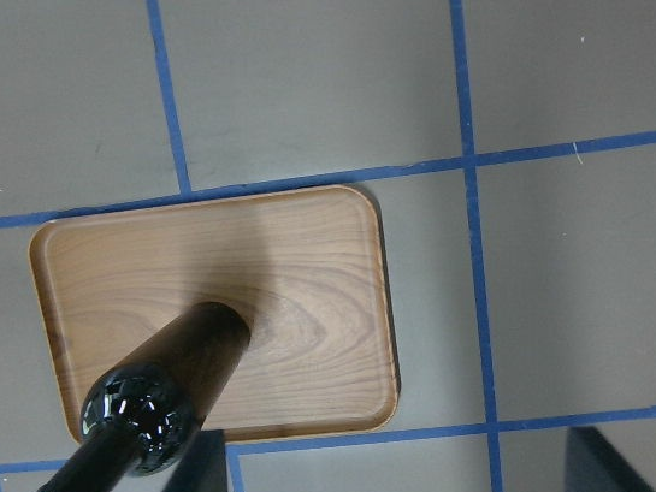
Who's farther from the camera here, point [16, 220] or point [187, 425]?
point [16, 220]

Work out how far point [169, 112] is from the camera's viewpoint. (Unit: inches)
18.8

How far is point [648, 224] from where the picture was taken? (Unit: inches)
17.9

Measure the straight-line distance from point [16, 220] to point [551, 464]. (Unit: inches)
21.0

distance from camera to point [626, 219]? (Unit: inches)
17.9

